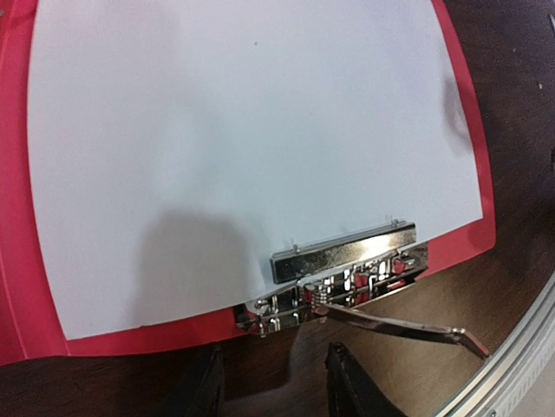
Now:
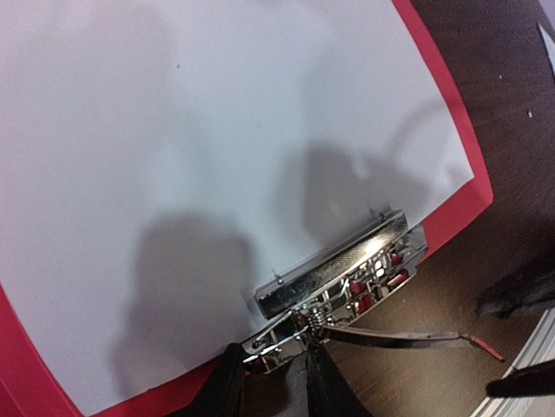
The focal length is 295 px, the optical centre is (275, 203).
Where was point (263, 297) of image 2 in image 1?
moved
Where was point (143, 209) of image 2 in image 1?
[261, 84]
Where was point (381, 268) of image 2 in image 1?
moved
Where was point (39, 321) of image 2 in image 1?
[148, 172]
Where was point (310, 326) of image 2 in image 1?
moved
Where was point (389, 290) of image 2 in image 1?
moved
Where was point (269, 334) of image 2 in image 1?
moved
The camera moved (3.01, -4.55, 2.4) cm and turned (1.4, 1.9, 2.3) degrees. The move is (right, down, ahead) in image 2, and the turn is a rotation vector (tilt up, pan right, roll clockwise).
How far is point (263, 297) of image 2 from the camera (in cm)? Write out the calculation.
In image 1: it moved, so can't triangulate
Estimated depth: about 9.5 cm
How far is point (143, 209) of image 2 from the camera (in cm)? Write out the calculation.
In image 1: (261, 84)
Lens distortion: too large to triangulate
Estimated depth: about 8.6 cm
